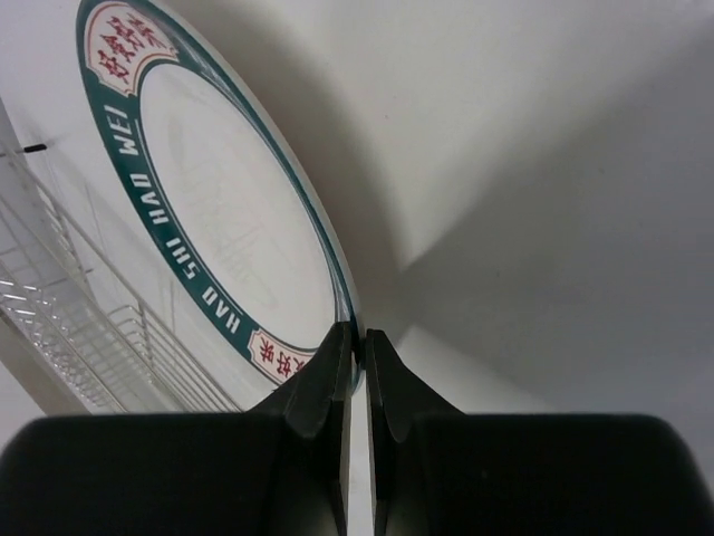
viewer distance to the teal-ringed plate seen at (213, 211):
20.9 cm
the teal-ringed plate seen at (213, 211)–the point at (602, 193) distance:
17.1 cm
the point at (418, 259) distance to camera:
13.7 cm
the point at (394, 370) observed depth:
10.1 cm
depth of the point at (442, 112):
10.3 cm
